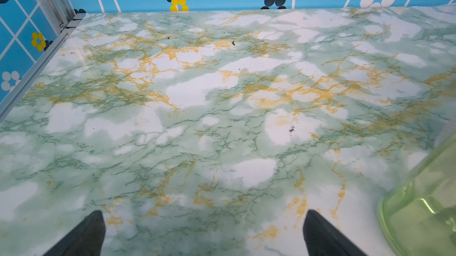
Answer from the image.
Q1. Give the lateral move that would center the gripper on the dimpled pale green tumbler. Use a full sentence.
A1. The off-center distance of the dimpled pale green tumbler from the gripper centerline is 14.2 cm to the right.

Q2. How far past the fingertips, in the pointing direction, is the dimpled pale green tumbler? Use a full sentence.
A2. The approach depth from the fingertips to the dimpled pale green tumbler is about 2.2 cm.

